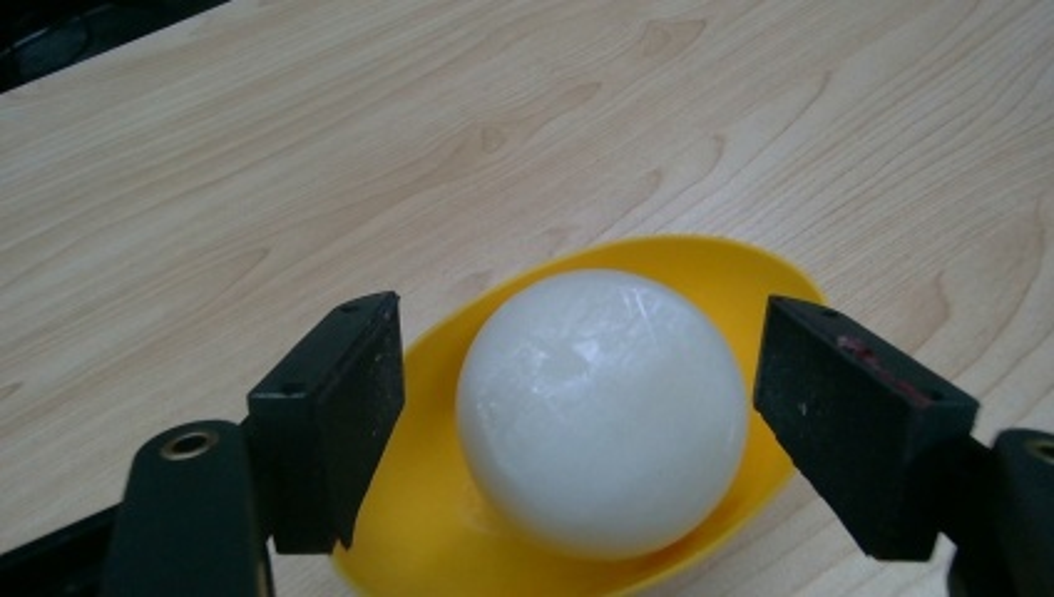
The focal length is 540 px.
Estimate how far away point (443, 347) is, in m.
0.136
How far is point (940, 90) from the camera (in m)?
0.234
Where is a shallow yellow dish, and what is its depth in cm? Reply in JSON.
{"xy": [436, 548], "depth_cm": 12.8}
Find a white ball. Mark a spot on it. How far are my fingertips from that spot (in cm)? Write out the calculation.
Where the fingertips would meet: pixel (573, 334), depth ≈ 11.4 cm
White ball: pixel (602, 401), depth ≈ 11.2 cm
Ahead = object depth - fingertip depth = 11.2 - 11.4 = -0.2 cm
Right of the fingertips ≈ 0.6 cm
Down from the fingertips ≈ 1.4 cm
Straight-line distance = √(ahead² + right² + down²) = √((-0.2)² + 0.6² + 1.4²) = 1.5 cm
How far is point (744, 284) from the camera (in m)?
0.142
